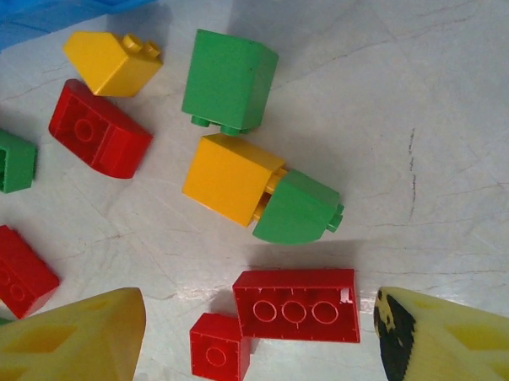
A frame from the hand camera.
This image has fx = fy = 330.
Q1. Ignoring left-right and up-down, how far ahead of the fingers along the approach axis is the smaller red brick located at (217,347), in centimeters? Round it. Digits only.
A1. 6

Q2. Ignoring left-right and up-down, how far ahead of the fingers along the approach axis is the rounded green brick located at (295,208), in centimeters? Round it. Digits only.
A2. 6

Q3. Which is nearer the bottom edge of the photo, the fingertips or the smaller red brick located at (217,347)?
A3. the smaller red brick located at (217,347)

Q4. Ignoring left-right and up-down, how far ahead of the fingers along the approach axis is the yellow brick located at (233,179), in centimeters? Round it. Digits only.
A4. 7

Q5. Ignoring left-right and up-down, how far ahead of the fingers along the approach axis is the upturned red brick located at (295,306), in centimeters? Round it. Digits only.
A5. 6

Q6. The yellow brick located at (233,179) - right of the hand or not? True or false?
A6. false

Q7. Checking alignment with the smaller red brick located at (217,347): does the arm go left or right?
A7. left

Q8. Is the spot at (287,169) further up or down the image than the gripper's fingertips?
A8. up

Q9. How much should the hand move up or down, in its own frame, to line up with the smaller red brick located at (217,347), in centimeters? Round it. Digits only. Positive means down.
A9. 10

